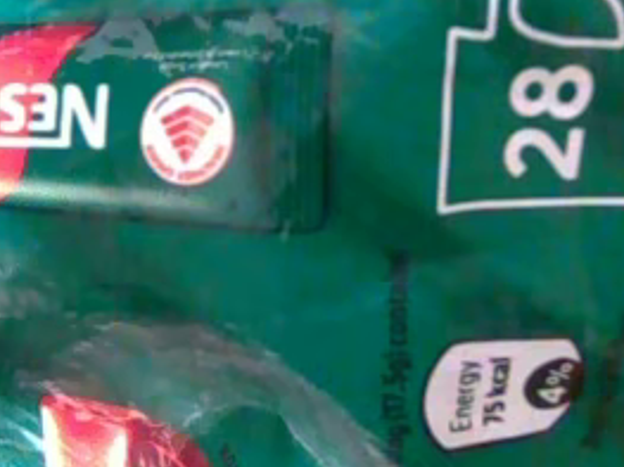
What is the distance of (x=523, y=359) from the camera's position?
0.07m

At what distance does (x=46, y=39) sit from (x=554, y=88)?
0.147ft

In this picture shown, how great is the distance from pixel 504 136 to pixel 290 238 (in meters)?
0.02

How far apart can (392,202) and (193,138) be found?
1.8 centimetres

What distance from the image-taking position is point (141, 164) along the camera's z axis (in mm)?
68

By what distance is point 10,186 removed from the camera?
0.234ft

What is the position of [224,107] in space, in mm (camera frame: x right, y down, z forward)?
(-7, -10, 65)

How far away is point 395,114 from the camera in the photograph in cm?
6.5

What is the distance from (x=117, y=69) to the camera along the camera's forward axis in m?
0.07

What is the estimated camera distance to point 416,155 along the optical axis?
65 millimetres

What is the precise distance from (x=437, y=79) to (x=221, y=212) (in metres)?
0.02

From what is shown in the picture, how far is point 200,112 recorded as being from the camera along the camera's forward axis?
2.60 inches

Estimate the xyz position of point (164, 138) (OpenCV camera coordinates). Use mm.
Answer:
(-13, -8, 67)

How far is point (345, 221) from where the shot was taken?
66 millimetres

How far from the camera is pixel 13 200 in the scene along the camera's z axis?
0.07m

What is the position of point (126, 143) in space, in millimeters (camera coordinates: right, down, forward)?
(-16, -8, 68)

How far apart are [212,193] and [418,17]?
22 millimetres
